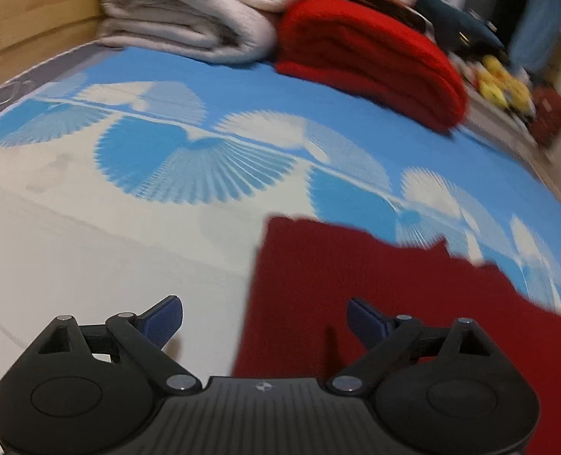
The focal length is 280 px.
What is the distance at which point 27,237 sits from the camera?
0.669 ft

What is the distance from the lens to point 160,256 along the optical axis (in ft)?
0.791

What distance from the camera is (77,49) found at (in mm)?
600

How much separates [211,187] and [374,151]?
1.084 ft

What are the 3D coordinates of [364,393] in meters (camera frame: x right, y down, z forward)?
(0.021, 0.040, 0.057)

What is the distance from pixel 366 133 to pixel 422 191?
180 mm

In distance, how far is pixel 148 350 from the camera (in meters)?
0.070

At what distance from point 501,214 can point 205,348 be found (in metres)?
0.670

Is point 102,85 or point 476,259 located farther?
point 102,85

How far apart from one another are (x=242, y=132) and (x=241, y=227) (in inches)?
7.92

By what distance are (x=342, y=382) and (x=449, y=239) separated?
40.9 cm

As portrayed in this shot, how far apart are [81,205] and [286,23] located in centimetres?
67.8

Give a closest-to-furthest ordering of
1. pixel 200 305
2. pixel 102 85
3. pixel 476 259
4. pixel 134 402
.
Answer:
pixel 134 402 < pixel 200 305 < pixel 476 259 < pixel 102 85

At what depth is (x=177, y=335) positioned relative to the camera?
0.198m

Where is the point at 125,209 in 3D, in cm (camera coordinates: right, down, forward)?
(-16.3, -1.9, 26.6)

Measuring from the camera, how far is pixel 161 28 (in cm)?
61.2

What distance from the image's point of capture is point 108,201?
0.266 meters

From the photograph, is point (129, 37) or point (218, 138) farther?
point (129, 37)

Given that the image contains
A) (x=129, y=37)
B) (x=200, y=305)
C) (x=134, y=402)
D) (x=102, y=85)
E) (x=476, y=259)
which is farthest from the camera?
(x=129, y=37)

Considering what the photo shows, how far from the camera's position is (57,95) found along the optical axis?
1.300 feet

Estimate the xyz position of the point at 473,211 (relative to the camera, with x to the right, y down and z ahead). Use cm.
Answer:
(39.4, -3.3, 47.6)

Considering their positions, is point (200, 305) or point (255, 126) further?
point (255, 126)

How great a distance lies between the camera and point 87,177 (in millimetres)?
280
